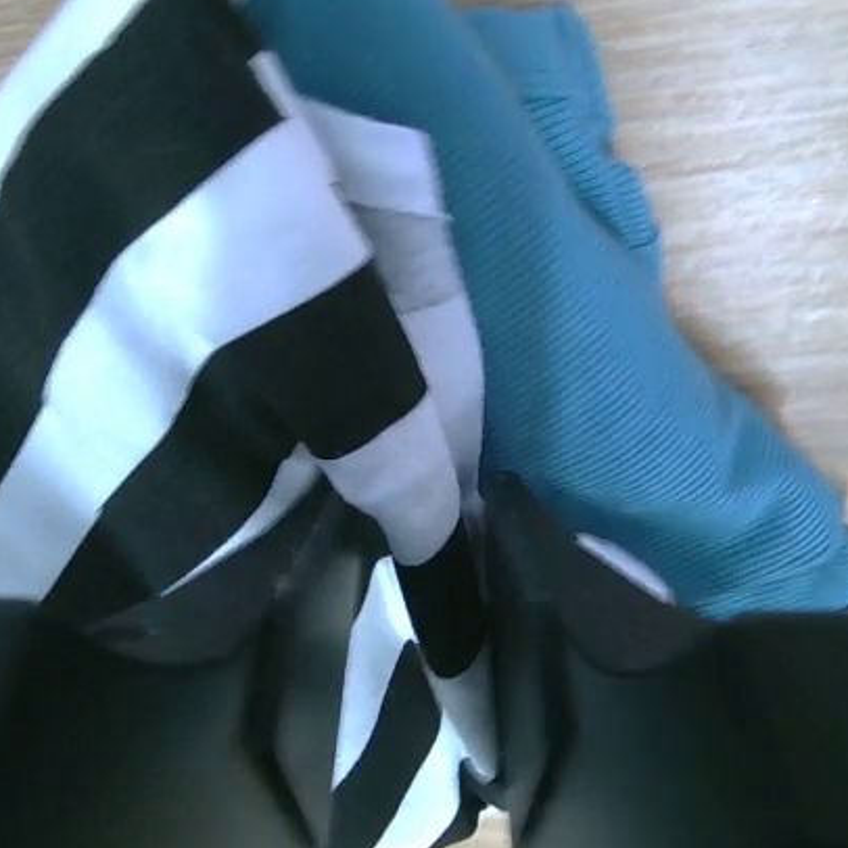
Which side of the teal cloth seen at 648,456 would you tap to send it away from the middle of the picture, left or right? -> left
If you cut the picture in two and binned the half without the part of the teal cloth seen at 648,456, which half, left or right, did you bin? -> left
